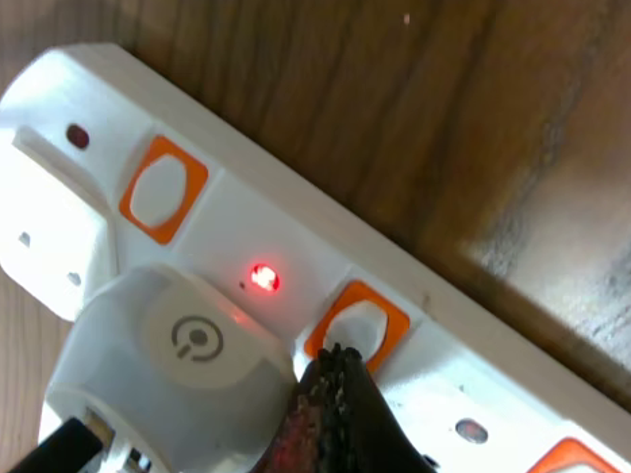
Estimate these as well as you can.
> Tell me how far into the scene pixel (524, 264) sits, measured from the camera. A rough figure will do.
~10 centimetres
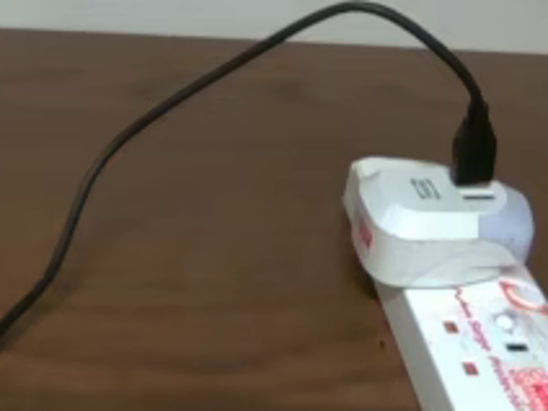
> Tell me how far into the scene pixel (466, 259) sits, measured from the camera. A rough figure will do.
~35 centimetres
